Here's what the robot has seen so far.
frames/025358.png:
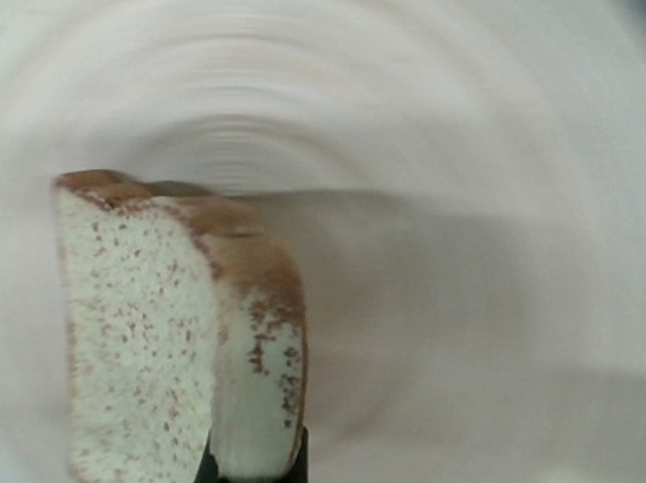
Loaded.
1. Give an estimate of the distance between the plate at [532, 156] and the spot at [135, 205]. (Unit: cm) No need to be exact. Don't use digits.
thirteen centimetres
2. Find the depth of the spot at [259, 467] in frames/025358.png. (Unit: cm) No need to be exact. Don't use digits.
thirteen centimetres
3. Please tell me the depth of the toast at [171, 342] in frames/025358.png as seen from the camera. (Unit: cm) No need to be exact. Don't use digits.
seventeen centimetres
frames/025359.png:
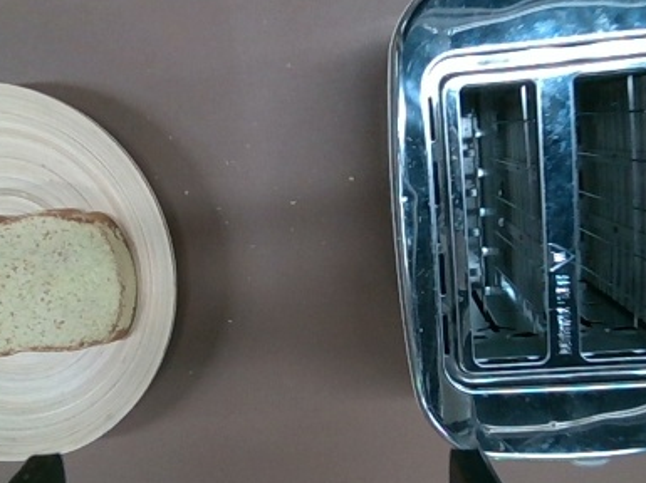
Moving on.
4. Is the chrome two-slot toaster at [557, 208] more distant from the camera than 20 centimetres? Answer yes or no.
yes
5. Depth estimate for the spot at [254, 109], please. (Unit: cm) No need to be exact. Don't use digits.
fifty centimetres
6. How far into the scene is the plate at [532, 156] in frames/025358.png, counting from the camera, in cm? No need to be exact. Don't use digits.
twenty-one centimetres
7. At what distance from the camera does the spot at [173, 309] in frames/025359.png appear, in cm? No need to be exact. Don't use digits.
forty-nine centimetres
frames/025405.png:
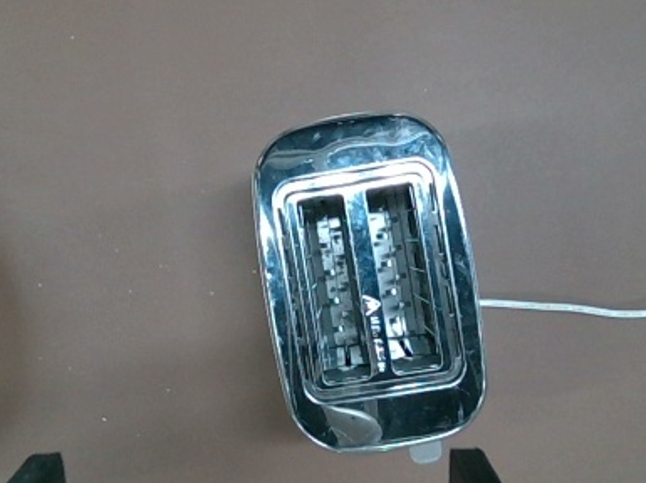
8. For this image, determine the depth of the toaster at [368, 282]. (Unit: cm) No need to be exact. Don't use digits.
forty-eight centimetres
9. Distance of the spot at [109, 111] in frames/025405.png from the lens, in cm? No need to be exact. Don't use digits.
sixty-seven centimetres
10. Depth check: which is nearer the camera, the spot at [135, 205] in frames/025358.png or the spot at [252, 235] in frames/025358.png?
the spot at [252, 235] in frames/025358.png
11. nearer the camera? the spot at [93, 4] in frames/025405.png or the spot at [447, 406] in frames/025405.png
the spot at [447, 406] in frames/025405.png
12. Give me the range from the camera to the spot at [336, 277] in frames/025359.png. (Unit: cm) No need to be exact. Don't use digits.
fifty-two centimetres
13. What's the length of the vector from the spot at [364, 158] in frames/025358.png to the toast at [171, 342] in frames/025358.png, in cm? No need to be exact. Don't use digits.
nine centimetres
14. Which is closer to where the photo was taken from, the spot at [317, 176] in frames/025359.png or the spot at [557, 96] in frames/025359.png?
the spot at [557, 96] in frames/025359.png
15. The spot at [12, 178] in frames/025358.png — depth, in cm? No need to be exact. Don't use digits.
twenty-four centimetres
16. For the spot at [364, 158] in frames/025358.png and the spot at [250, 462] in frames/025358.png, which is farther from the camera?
the spot at [364, 158] in frames/025358.png
